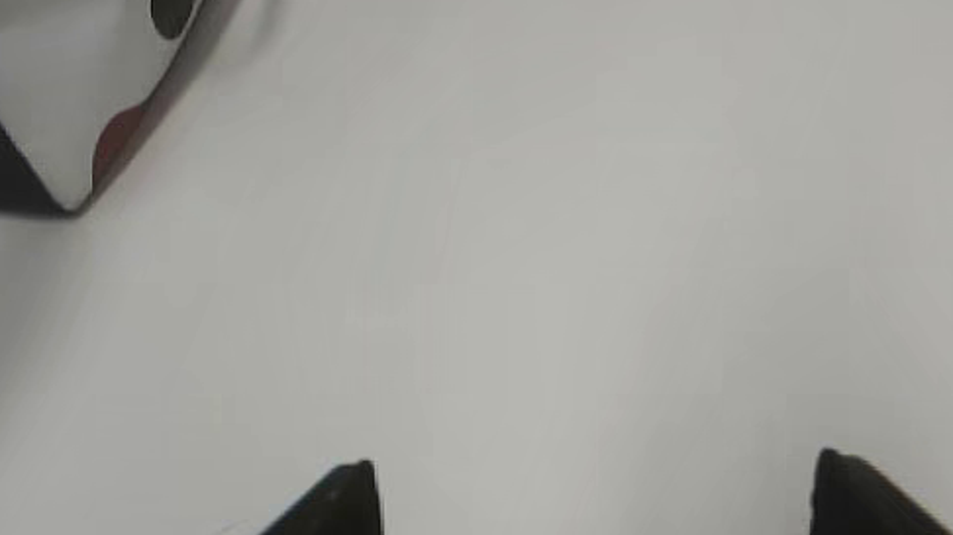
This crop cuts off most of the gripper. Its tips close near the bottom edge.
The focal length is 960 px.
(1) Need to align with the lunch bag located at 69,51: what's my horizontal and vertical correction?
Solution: left: 220 millimeters; up: 8 millimeters
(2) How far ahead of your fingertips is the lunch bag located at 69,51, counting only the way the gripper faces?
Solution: 338 millimeters
